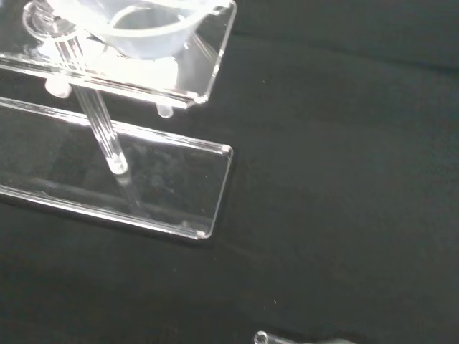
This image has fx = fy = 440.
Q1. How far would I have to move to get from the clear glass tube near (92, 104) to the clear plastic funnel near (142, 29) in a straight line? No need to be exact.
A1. 9 centimeters

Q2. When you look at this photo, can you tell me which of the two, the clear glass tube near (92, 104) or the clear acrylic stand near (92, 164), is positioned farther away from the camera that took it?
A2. the clear acrylic stand

